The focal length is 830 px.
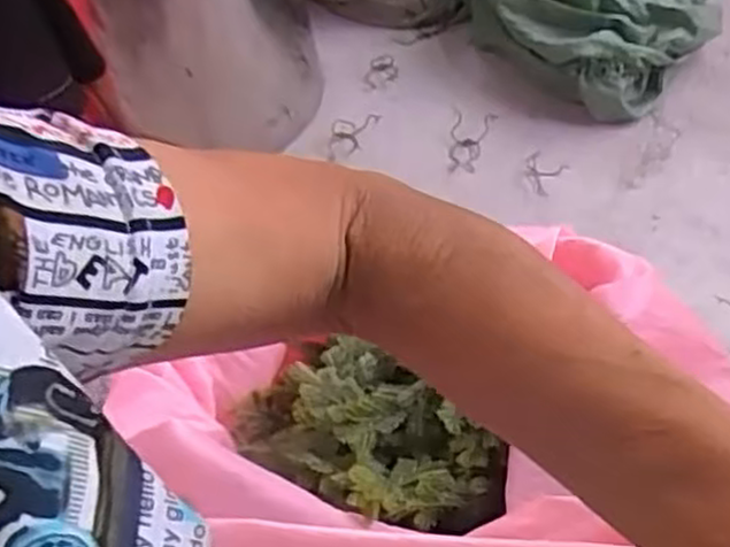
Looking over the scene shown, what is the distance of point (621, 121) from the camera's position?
151.4 centimetres

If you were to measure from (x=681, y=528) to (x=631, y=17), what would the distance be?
4.590 ft

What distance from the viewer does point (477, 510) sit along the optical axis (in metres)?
0.571

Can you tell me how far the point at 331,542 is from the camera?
0.520 metres

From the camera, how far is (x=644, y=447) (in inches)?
8.09

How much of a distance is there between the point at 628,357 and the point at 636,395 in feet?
0.046

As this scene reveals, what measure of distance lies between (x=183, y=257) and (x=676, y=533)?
158 millimetres

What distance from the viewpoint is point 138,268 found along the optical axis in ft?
0.802

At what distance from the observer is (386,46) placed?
69.92 inches

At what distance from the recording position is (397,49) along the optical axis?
178.1 cm

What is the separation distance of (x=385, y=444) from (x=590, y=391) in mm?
414

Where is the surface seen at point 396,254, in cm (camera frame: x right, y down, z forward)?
(1.2, -0.6, 28.2)

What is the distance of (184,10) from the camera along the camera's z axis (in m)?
1.575

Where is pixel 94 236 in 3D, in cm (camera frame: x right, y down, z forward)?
(-6.8, -0.8, 23.8)

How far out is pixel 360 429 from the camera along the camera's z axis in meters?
0.608

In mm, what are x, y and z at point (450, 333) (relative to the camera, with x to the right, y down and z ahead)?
(29, 20, 264)

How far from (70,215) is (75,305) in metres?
0.023
